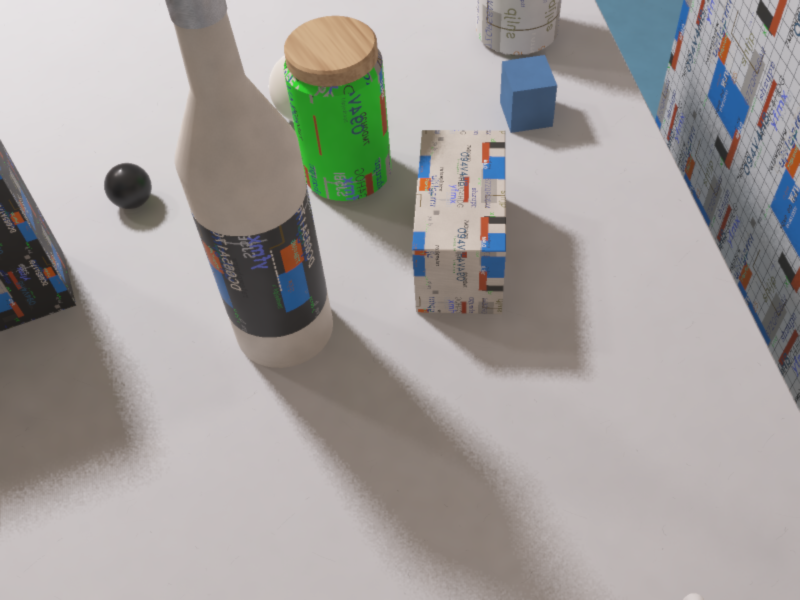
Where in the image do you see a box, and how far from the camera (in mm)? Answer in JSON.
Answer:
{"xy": [460, 222], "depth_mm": 637}

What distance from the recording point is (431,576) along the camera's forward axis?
1.830 ft

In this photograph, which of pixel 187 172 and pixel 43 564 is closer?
pixel 187 172

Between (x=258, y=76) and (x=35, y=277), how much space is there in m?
0.319

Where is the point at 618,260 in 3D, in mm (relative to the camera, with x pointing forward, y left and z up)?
(705, -176, 32)

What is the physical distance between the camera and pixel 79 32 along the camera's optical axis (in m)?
0.930

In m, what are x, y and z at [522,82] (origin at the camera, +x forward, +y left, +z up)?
(0.770, -0.108, 0.191)

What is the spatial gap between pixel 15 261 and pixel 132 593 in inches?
10.20

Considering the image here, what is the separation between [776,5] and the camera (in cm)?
107.5

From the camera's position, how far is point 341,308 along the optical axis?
0.690 meters

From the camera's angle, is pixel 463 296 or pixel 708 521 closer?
pixel 708 521

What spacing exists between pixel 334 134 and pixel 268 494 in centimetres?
28.2

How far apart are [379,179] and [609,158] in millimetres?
206

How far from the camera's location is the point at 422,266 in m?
0.638

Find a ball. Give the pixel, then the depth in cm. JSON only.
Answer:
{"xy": [127, 185], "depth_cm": 73.8}

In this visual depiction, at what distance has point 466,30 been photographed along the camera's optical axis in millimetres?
897

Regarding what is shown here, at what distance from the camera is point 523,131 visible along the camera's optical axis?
802 mm

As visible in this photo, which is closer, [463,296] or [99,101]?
[463,296]

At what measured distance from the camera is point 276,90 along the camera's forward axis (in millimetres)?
782
